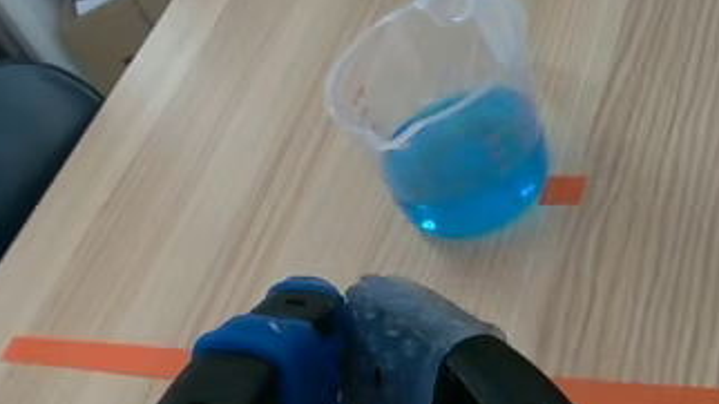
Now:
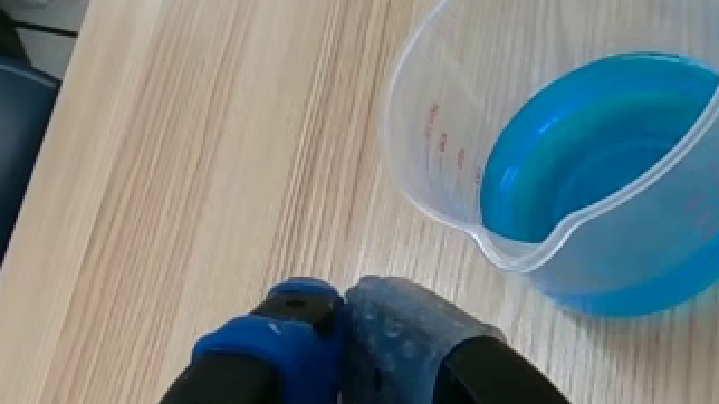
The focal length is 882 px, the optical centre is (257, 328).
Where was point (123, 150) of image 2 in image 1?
[147, 142]
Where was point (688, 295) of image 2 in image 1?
[495, 224]
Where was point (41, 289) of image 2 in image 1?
[63, 227]
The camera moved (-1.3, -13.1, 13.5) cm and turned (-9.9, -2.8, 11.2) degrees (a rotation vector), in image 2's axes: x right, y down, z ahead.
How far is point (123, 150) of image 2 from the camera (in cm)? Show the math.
In image 1: (147, 142)
Lens distortion: small
With the camera's turn undone = (147, 142) rotated by (9.9, 2.8, -11.2) degrees = (135, 0)
Shift in y = 0 - 150 = -150 px
Pixels from centre = 0 - 328 = -328 px
Depth = (focal length × move down - pixels from centre × move ahead) / shift = (882 × (-13.1) - (-328) × 13.5) / (-150) = (-11554.2 - (-4428)) / (-150) = -7126.2 / (-150) = 47.5 cm
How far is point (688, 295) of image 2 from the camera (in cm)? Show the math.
In image 1: (495, 224)
Lens distortion: small
With the camera's turn undone = (495, 224) rotated by (9.9, 2.8, -11.2) degrees = (511, 11)
Shift in y = 11 - 295 = -284 px
Pixels from centre = 11 - 328 = -317 px
Depth = (focal length × move down - pixels from centre × move ahead) / shift = (882 × (-13.1) - (-317) × 13.5) / (-284) = (-11554.2 - (-4279.5)) / (-284) = -7274.7 / (-284) = 25.6 cm
